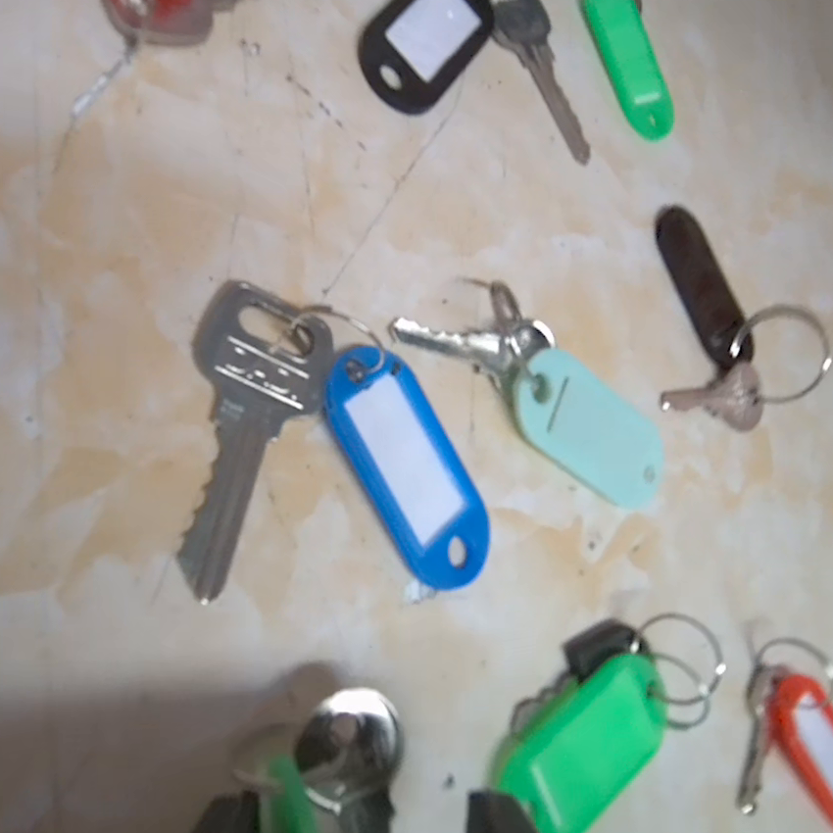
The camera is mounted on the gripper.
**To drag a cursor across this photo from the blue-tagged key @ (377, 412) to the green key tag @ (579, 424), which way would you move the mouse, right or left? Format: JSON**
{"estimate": "right"}

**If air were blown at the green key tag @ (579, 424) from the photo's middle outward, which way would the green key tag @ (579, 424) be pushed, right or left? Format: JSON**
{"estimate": "right"}

